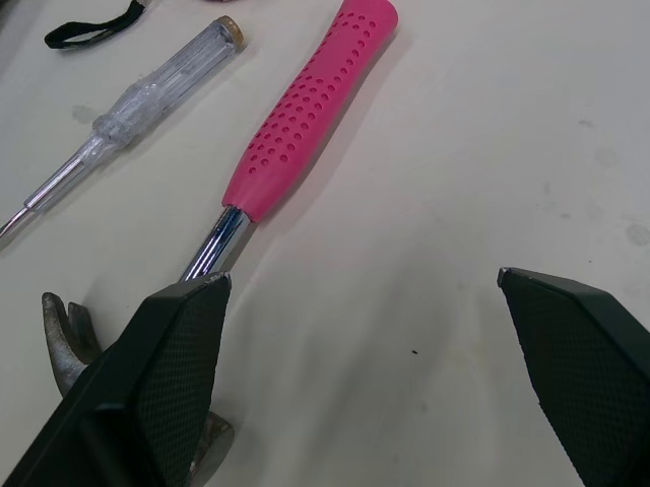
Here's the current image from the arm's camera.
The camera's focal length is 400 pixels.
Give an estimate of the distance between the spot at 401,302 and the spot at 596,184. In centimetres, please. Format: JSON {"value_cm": 7.8}
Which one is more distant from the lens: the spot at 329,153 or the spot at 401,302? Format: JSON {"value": "spot at 329,153"}
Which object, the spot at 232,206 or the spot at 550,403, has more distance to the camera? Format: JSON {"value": "spot at 232,206"}
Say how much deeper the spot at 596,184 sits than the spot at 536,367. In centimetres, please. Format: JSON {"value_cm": 4.8}
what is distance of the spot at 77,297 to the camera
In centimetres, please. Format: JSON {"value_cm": 13.9}
